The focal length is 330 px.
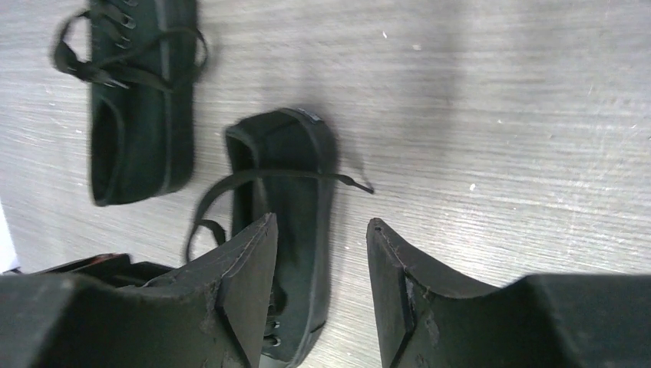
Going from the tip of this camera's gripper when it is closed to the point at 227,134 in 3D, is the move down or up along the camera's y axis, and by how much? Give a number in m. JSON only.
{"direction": "up", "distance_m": 0.046}

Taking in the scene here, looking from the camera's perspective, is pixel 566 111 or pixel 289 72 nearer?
pixel 566 111

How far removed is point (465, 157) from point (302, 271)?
0.443 ft

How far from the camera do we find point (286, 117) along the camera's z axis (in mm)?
214

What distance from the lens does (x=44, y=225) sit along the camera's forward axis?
50.6 cm

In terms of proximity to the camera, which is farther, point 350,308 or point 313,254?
point 350,308

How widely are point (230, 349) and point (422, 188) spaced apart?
0.17 m

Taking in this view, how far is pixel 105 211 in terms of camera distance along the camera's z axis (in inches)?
16.23

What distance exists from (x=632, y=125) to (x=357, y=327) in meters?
0.23

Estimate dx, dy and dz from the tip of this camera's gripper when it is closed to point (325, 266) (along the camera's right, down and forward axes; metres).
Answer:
(0.002, 0.047, 0.111)

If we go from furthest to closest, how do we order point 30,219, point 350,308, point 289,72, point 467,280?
point 30,219, point 350,308, point 289,72, point 467,280

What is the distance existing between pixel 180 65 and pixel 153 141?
66 millimetres

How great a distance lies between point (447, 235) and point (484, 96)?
9.0 centimetres

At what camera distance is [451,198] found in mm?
212

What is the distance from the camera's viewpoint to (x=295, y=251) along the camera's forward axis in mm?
231

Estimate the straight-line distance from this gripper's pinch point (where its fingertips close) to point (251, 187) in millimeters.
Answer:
78

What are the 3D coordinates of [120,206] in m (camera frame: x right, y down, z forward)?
(-0.248, 0.026, 0.393)

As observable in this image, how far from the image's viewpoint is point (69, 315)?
0.03 meters

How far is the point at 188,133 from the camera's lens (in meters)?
0.29

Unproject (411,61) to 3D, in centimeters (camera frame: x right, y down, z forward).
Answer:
(5.1, -7.5, 20.1)

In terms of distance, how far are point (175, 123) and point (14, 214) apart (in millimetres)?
487

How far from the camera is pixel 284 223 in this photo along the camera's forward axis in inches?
8.70

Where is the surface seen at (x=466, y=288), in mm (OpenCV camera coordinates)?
(28, 21, 67)

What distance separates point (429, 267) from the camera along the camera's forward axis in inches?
3.43

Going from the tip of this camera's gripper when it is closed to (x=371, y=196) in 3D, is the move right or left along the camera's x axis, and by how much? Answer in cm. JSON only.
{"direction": "right", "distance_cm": 3.4}

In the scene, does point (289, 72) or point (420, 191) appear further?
point (289, 72)

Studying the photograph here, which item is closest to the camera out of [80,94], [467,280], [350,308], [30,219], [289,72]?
[467,280]
